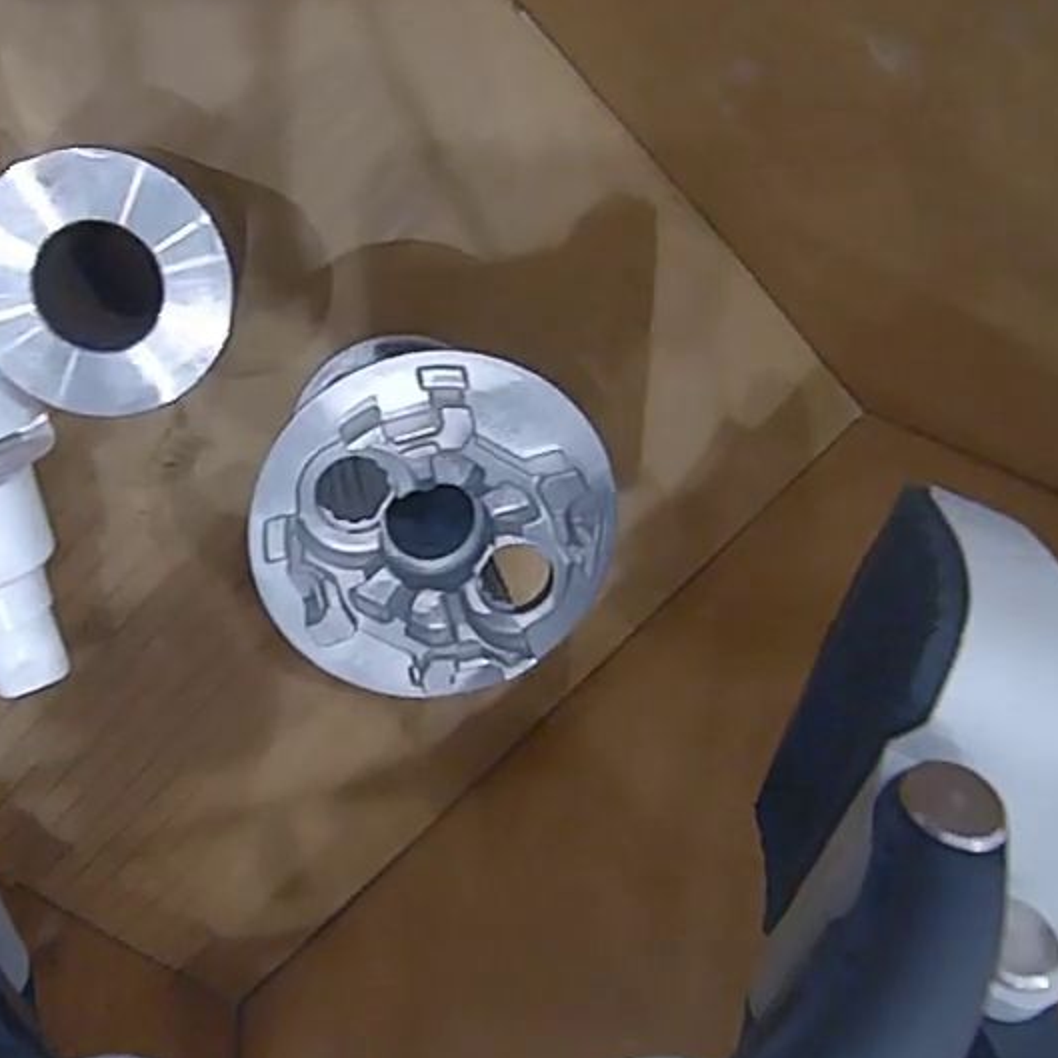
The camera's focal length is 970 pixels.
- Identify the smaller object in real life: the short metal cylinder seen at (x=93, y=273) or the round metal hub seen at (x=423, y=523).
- The short metal cylinder
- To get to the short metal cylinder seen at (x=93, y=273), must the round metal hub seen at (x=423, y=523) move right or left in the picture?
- Left
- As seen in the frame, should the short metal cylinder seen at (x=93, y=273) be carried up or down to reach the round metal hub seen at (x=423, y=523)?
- Down
